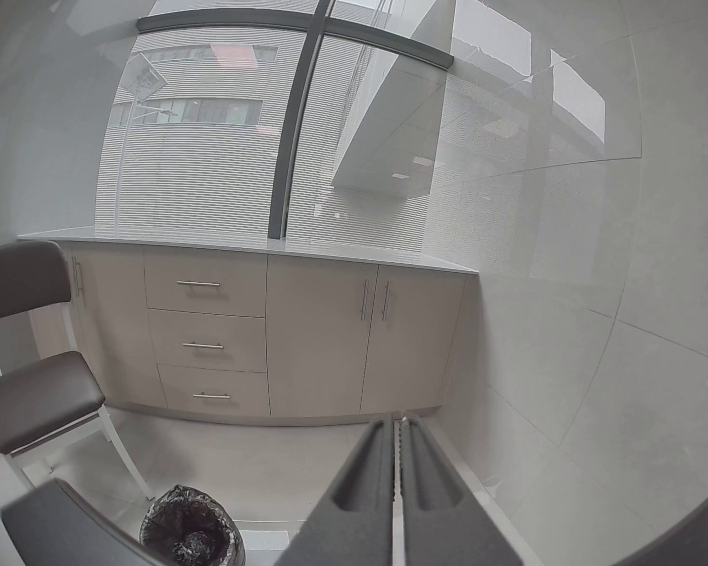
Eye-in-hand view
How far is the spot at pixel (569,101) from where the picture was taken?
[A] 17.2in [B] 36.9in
[A]
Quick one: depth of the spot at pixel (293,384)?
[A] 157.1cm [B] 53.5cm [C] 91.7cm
[C]
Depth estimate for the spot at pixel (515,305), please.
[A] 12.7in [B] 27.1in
[B]
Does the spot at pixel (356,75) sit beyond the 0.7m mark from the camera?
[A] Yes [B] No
[A]
